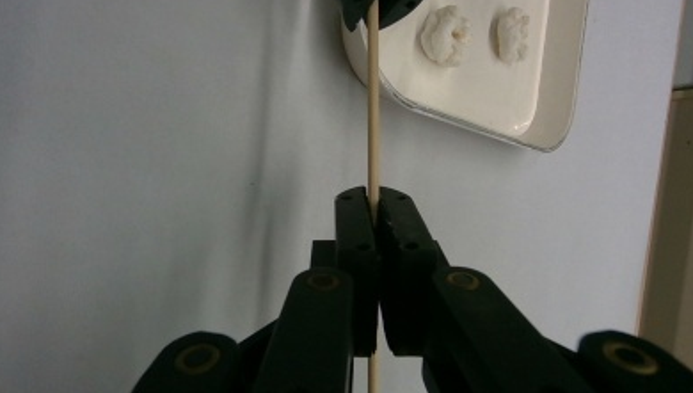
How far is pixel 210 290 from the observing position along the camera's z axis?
4.38 inches

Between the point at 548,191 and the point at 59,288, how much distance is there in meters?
0.24

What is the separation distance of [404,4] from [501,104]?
117 millimetres

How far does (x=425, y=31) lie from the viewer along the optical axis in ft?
0.49

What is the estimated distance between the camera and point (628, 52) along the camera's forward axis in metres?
0.30

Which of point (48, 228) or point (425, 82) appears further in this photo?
point (425, 82)

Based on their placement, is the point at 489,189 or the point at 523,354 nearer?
the point at 523,354

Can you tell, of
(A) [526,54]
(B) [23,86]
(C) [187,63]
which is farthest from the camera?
(A) [526,54]

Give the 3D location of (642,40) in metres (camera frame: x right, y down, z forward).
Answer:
(0.236, -0.125, 0.312)

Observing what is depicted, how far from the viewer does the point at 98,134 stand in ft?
0.30

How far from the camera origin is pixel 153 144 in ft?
0.32

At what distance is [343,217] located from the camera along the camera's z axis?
84mm

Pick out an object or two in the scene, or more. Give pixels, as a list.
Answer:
- thin stick (372, 105)

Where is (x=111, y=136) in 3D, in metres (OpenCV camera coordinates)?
(-0.058, -0.015, 0.092)

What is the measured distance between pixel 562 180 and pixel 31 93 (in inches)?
10.39

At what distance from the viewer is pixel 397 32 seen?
0.14m

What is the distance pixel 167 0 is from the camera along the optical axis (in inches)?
3.85

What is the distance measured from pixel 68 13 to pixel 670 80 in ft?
1.53
